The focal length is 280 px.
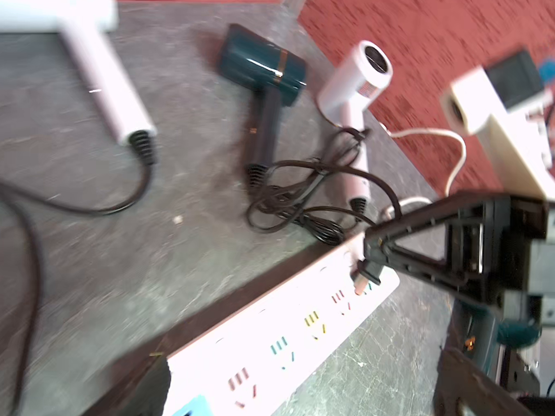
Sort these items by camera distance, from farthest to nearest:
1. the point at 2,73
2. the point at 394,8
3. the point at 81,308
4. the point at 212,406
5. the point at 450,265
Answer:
1. the point at 394,8
2. the point at 2,73
3. the point at 81,308
4. the point at 212,406
5. the point at 450,265

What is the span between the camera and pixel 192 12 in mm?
442

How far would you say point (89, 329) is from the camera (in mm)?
223

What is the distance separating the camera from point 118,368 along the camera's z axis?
0.22 m

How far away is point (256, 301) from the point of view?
0.837 ft

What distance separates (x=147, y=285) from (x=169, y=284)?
1.8 cm

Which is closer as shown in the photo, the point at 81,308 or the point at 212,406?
the point at 212,406

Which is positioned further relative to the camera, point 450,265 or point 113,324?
point 113,324

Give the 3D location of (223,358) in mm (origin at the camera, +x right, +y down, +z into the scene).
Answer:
(-42, 111, 223)

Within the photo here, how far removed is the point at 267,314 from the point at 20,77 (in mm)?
314

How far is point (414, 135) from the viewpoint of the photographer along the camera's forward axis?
58.1cm

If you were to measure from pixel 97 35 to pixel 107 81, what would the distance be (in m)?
0.05

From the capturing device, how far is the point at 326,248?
13.97 inches

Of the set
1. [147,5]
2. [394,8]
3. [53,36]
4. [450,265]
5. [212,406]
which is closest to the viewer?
[450,265]

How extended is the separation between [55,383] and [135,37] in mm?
357

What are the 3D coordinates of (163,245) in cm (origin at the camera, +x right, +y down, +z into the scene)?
(-10.6, 3.3, 27.3)

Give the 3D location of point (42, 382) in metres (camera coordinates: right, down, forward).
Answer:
(-0.156, 0.110, 0.201)

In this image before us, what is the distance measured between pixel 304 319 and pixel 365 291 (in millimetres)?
89

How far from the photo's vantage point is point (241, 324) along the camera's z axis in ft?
0.79

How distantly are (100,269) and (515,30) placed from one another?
0.64 metres

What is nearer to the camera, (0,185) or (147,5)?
(0,185)

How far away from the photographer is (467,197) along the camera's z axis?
0.536ft

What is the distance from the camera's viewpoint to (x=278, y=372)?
23.5 centimetres
